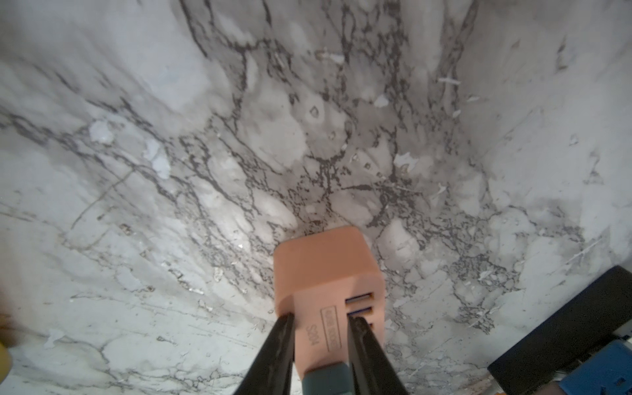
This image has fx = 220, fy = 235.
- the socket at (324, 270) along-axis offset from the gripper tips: 11 mm
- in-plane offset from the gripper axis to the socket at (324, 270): 2 mm to the right, 20 mm up
